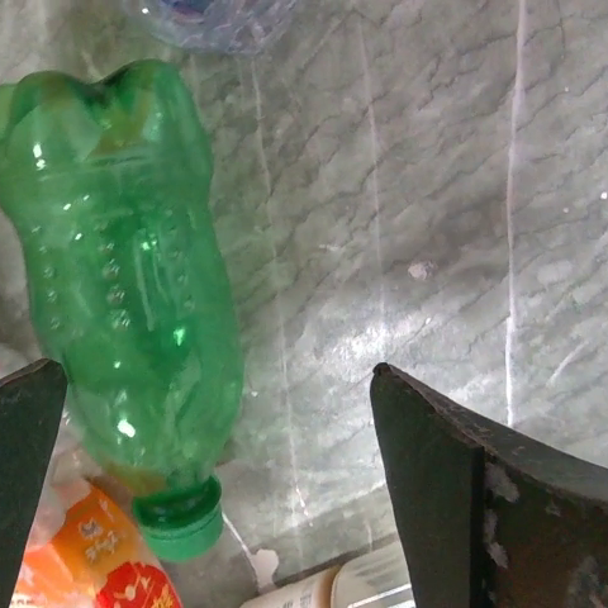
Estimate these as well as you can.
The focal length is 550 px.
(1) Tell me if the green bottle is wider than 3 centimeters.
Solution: yes
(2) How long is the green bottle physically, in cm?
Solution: 15.1 centimeters
